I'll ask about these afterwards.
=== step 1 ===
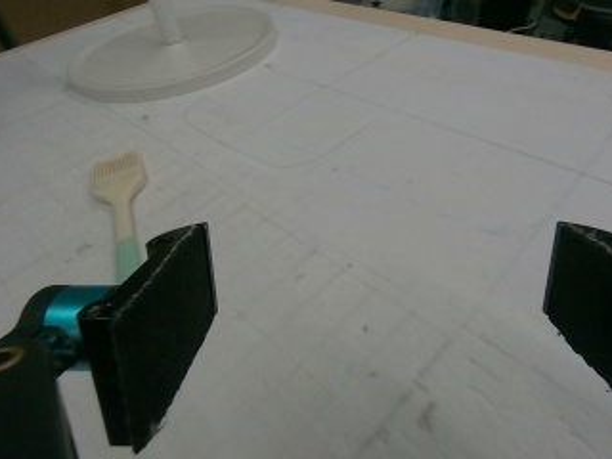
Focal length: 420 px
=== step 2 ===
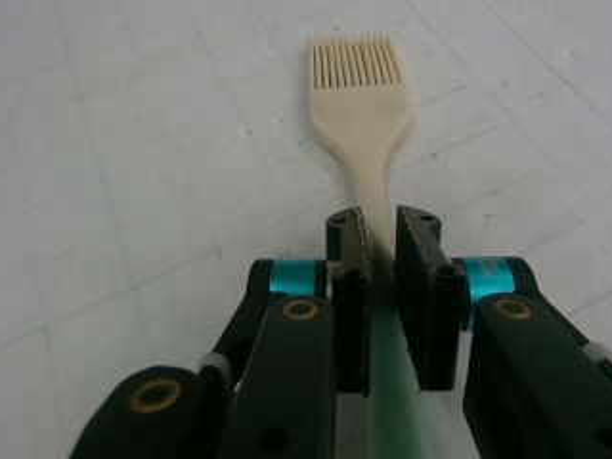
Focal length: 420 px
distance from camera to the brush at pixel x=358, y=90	4.9 inches
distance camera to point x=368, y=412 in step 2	3.2 inches
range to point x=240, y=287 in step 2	4.4 inches
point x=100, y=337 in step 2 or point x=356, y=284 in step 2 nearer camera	point x=356, y=284 in step 2
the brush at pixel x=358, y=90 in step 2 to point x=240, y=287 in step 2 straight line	2.7 inches
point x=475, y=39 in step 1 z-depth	14.3 inches
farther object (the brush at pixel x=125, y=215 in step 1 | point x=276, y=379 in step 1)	the brush at pixel x=125, y=215 in step 1
